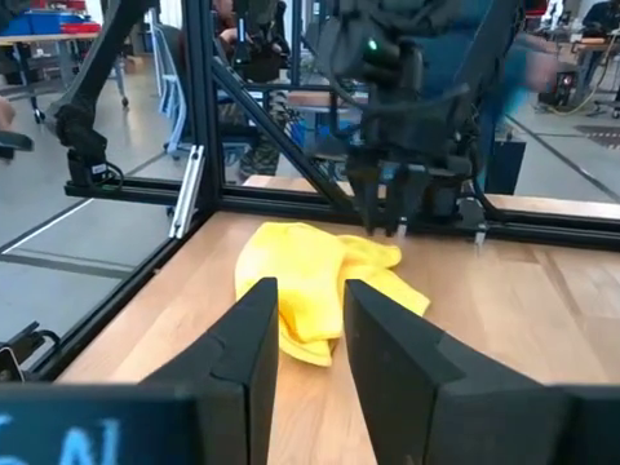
[INFO] real distance the point at (147, 226) to the point at (34, 270): 65 centimetres
[INFO] camera depth of the point at (53, 149): 386 centimetres
[INFO] the point at (147, 226) depth (from camera): 245 centimetres
[INFO] the point at (173, 278) distance from viewpoint: 50 centimetres
